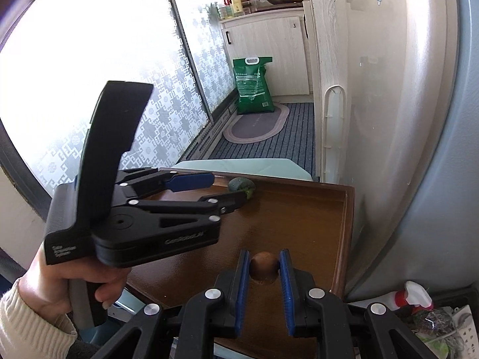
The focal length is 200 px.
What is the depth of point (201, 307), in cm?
6.8
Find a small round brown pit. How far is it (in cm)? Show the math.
Pixel: (264, 266)
Opposite edges: (264, 251), (264, 284)
Size in pixels = 284 - 251 = 33 px
True size: about 2.0 cm
Depth = focal length * true size / size in pixels = 200 * 2.0 / 33 = 12.1 cm
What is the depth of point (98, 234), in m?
0.076
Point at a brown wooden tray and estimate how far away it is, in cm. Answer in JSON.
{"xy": [318, 217], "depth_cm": 20.0}
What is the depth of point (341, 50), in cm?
36.5
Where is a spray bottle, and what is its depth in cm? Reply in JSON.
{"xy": [417, 295], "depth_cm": 25.3}
